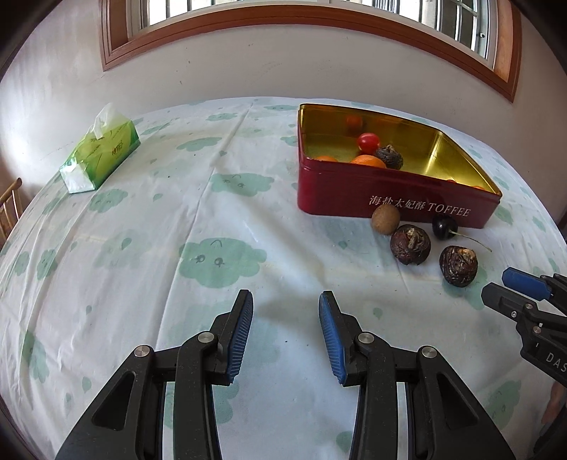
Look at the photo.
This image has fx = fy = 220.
Not the pixel distance, the real one: how far is the point at (385, 98) from the point at (157, 340) (cm)? Number only.
74.9

Not the pixel distance, the real one: how far is the point at (237, 149) from the point at (102, 259) (cm)? Number only.
20.9

Not the pixel distance, the real one: how far is the point at (144, 179) from the point at (207, 354) (cm)? Number only.
24.9

From where the camera stands, is the point at (207, 354) or the point at (385, 98) closer?
point at (207, 354)

How much more depth does the point at (237, 149) have than the point at (127, 272) (cm)? Number only.
12.2

Which is the far one, the point at (144, 179) or the point at (157, 340)?
point at (144, 179)

Give me the range from the camera to the point at (102, 259). I need it in cm. Number only.
14.9

